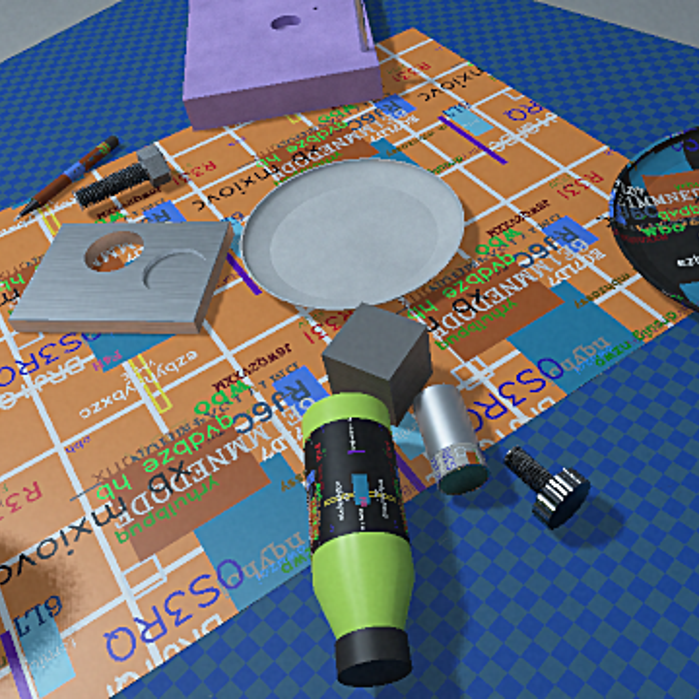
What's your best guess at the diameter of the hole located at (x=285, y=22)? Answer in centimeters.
~2.6 cm
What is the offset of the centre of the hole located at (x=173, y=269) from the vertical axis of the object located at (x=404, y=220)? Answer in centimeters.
~11.6 cm
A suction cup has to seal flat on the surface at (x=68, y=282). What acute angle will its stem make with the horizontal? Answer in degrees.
~90°
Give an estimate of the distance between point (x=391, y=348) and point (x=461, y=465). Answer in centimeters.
~7.1 cm
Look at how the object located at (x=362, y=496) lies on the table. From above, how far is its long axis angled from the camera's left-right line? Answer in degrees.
~84°
